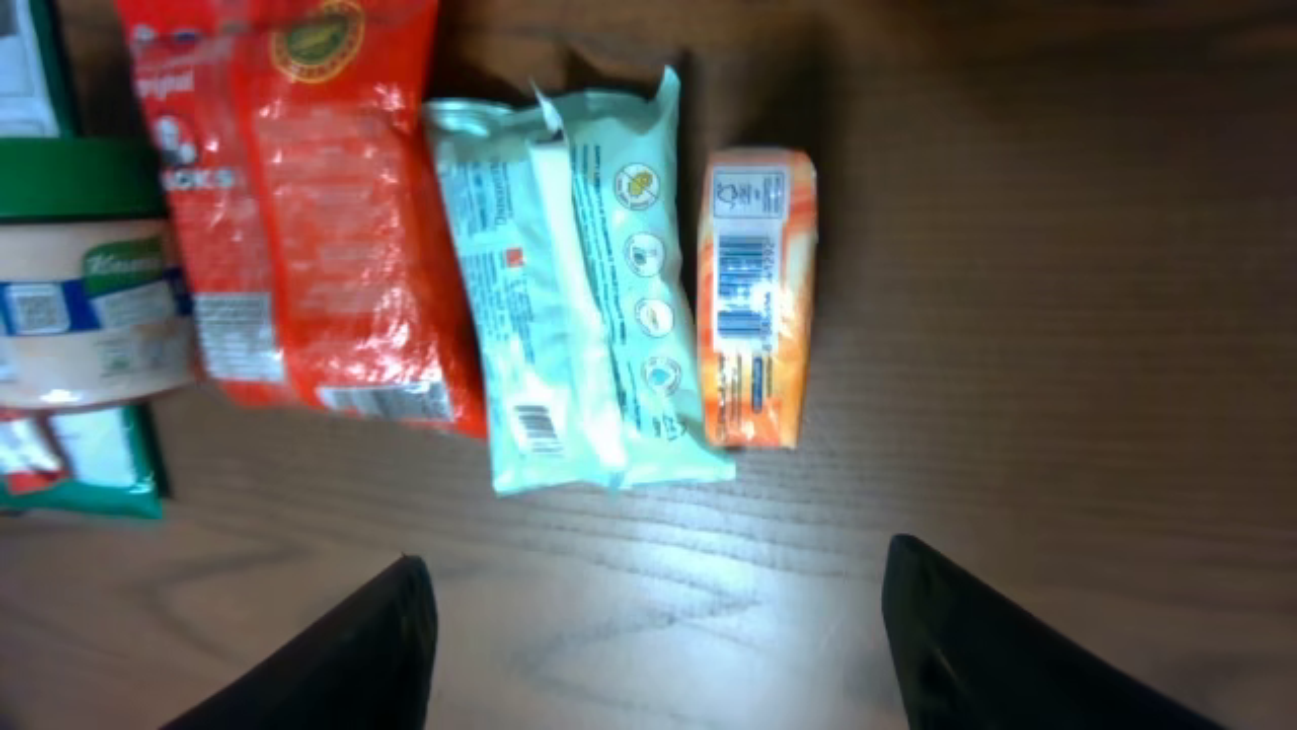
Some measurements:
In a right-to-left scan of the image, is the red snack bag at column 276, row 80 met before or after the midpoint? after
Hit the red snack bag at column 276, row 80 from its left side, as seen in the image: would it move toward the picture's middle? yes
